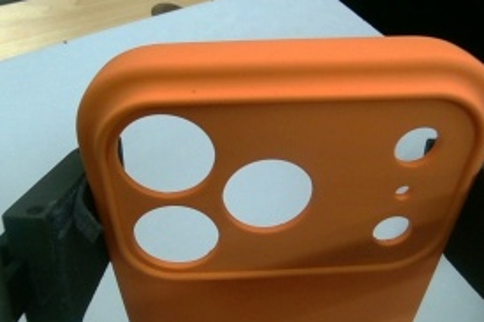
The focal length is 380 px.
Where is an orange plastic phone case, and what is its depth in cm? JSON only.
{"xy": [301, 294], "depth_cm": 9.1}
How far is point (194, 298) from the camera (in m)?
0.09
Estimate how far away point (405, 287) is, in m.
0.09
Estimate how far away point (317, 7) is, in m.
0.55
